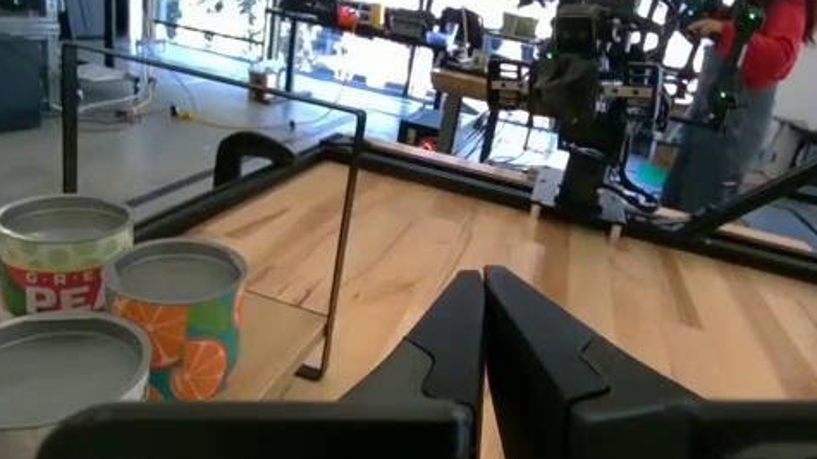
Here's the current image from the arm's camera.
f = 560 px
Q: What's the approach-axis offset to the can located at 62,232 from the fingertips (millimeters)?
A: Something like 165 millimeters.
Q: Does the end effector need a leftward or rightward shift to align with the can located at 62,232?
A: That's left.
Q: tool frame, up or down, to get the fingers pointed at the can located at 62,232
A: The gripper should go down.
